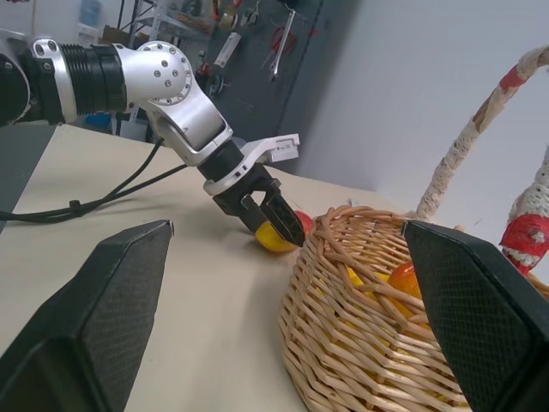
[request] From this vantage point, how far off is the surface at (x=389, y=342)?
A: 24.7 cm
B: 36.5 cm
C: 16.7 cm
D: 11.3 cm
[reply] C
[request] what is the distance from camera to the surface at (x=256, y=183) minus the distance to the surface at (x=79, y=115)
A: 6.1 cm
B: 11.8 cm
C: 22.8 cm
D: 3.2 cm
[reply] A
[request] Which is nearer to the camera, would you say: the surface at (x=249, y=249) or the surface at (x=153, y=87)?
A: the surface at (x=153, y=87)
B: the surface at (x=249, y=249)
[reply] A
